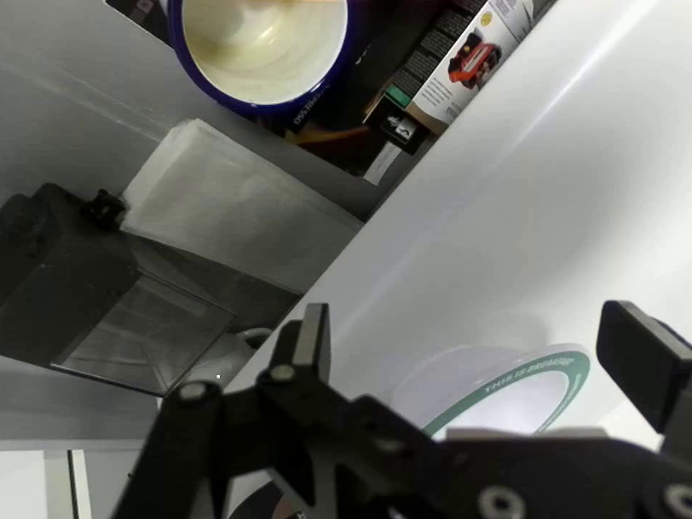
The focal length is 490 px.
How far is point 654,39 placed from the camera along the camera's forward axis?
0.634ft

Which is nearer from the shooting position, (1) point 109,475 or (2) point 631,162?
(2) point 631,162

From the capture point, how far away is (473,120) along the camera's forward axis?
217 mm

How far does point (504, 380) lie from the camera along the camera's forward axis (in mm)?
234

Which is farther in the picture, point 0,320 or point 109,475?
point 109,475

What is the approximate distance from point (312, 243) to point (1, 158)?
229 millimetres

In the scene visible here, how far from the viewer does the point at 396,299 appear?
234 millimetres

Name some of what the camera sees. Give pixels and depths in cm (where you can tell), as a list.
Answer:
- blue-rimmed mug (264,50): 31.0 cm
- flat white packet (235,206): 37.6 cm
- dark container (48,278): 28.7 cm
- white bowl (520,406)

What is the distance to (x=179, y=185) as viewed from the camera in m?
0.339

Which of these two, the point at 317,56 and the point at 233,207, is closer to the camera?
the point at 317,56

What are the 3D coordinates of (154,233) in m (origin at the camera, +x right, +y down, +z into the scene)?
(-0.135, -0.019, 0.354)

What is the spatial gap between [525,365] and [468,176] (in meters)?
0.095

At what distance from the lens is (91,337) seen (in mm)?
324

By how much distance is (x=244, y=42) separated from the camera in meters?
0.313

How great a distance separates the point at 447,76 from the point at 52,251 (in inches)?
11.26

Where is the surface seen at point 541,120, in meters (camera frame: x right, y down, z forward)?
(0.080, -0.057, 0.198)

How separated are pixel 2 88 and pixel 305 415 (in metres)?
0.287

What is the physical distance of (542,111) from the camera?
0.648ft
